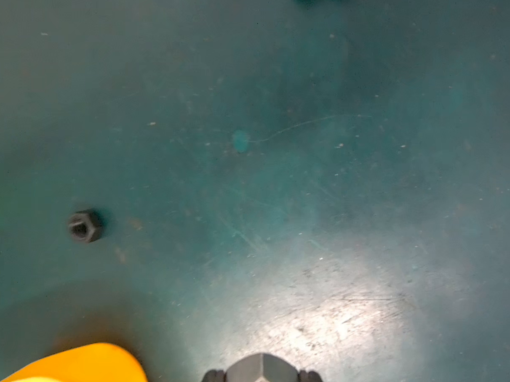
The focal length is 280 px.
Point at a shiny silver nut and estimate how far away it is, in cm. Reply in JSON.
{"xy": [262, 371], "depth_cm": 8.2}
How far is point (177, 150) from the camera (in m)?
0.22
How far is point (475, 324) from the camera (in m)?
0.21
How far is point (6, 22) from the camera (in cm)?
22.9
